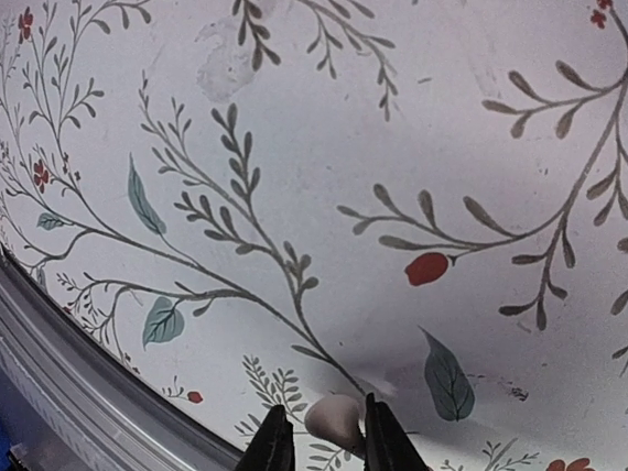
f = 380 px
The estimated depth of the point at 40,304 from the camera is 194 mm.
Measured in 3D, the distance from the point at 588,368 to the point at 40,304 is 272 mm.
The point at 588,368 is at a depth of 73 mm.
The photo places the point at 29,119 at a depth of 137 mm.
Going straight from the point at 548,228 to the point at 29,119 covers 204 mm.
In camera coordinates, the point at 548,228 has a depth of 71 mm.
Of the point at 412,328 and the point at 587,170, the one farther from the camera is the point at 412,328.
